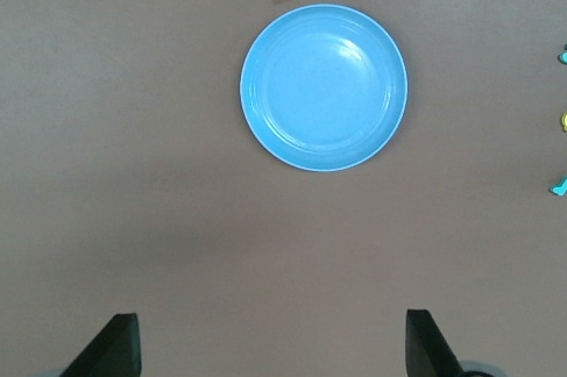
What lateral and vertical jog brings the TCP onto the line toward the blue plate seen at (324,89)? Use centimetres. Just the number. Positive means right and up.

(3.4, 10.4)

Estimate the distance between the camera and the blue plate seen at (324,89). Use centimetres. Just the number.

55.1

